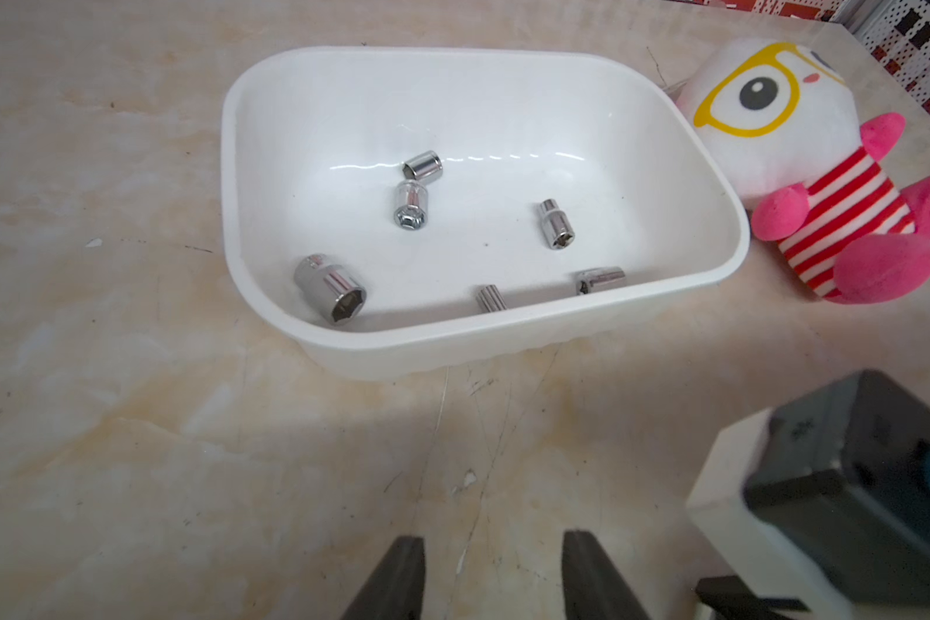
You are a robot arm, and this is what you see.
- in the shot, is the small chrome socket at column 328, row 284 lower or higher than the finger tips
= Higher.
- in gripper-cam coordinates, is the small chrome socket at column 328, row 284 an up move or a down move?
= up
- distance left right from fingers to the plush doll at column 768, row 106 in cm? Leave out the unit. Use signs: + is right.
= 17.7
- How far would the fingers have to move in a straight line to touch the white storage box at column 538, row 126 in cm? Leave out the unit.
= 25.8
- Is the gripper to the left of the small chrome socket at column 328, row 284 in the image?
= No.
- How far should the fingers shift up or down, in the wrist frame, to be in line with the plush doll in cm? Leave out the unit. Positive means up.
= 9.4
